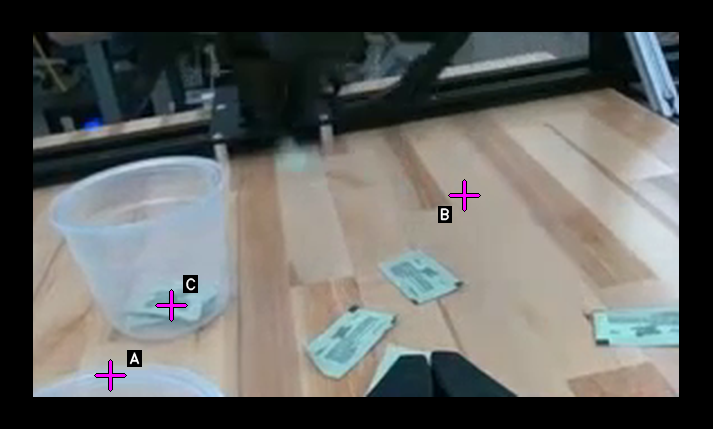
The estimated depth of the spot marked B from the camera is 23.1 inches.
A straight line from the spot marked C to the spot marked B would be 10.1 inches long.
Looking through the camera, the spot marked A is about 10.6 inches away.
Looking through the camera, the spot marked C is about 17.3 inches away.
